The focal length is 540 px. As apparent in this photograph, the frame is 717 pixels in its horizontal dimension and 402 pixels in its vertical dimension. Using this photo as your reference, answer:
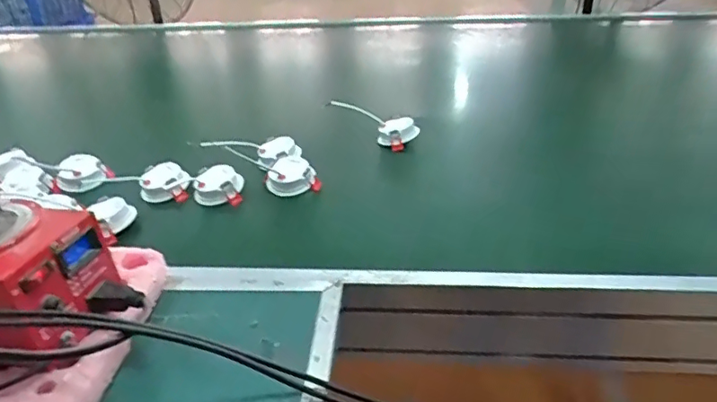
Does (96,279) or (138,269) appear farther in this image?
(138,269)

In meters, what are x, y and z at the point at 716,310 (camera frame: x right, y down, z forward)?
(0.382, 0.116, 0.575)

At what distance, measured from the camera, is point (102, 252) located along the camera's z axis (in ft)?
1.685

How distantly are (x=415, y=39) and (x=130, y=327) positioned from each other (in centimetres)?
142.8

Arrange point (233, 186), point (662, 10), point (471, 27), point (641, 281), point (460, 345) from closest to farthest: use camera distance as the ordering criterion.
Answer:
point (641, 281)
point (460, 345)
point (233, 186)
point (662, 10)
point (471, 27)

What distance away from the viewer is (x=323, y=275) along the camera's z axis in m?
0.606

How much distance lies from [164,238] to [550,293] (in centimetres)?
52.1

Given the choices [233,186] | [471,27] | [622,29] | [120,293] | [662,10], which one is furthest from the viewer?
[471,27]

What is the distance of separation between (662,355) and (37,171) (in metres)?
0.885

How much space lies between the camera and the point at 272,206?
80.5 centimetres

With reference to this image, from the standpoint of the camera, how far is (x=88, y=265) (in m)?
0.503

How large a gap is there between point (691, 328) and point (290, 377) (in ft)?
1.459

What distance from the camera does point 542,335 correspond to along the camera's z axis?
2.028 feet

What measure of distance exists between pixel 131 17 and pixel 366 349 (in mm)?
1915

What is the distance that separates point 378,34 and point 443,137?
0.925 metres

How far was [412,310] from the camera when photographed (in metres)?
0.614

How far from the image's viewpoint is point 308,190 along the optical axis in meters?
0.799

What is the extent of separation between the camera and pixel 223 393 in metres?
0.467

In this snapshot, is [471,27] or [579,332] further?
[471,27]

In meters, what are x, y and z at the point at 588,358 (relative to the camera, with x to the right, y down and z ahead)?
(0.269, 0.185, 0.632)

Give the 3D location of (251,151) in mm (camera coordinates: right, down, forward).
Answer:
(-177, -82, 886)

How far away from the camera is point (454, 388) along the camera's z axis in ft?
3.577

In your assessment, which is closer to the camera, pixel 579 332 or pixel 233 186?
pixel 579 332
